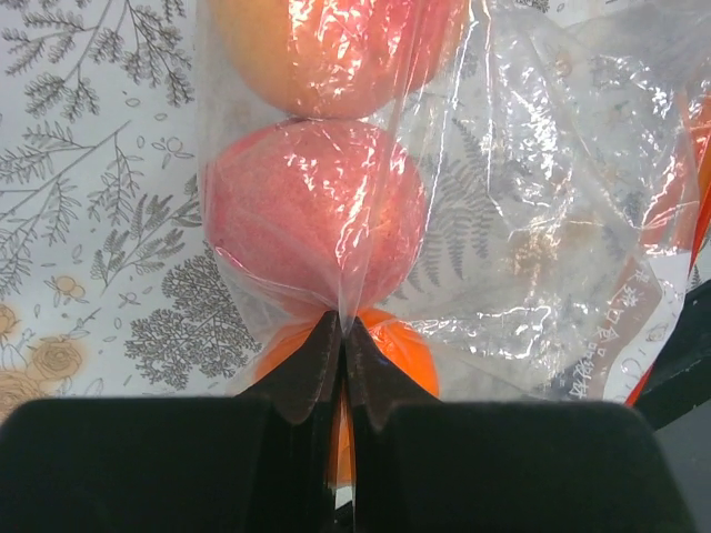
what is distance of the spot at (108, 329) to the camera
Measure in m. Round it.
The camera is 0.27 meters from the spot at (108, 329).

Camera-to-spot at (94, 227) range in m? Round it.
That's 0.25 meters.

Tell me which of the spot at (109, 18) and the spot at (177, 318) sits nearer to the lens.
The spot at (109, 18) is nearer.

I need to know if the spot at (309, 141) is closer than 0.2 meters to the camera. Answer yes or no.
Yes.

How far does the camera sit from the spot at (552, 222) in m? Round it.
0.32 meters or so.

